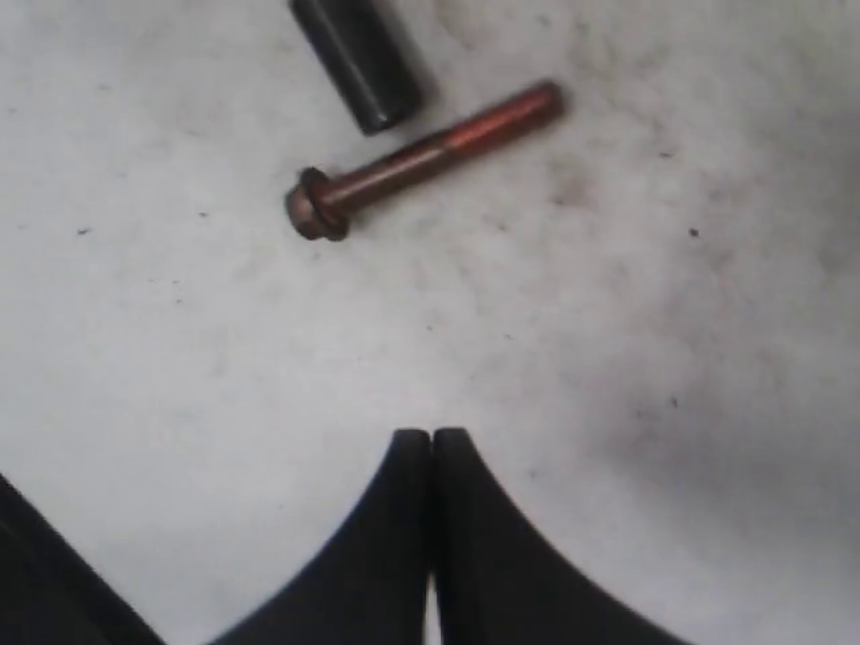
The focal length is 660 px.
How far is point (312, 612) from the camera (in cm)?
6.4
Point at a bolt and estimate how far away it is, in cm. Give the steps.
Pixel: (320, 202)
Opposite edges: (289, 216), (555, 119)
Size in pixels = sqrt((555 - 289)^2 + (216 - 119)^2) = 283 px
Real size: about 7.1 cm
Depth = focal length * real size / size in pixels = 660 * 7.1 / 283 = 16.6 cm
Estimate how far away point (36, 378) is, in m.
0.245
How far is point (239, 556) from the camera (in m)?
0.241
